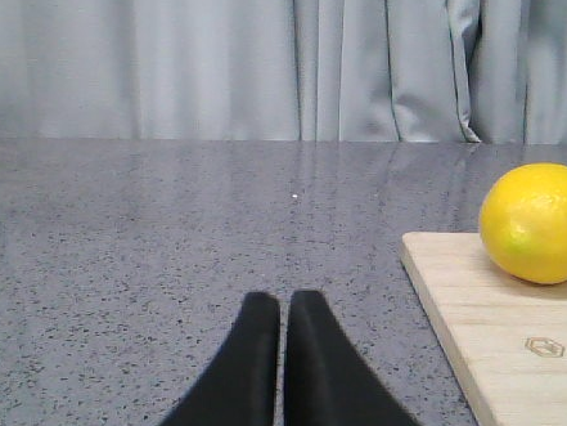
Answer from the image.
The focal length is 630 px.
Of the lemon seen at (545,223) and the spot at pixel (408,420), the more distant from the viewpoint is the lemon seen at (545,223).
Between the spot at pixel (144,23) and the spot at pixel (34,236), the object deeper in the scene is the spot at pixel (144,23).
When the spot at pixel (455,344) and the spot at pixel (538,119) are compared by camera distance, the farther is the spot at pixel (538,119).
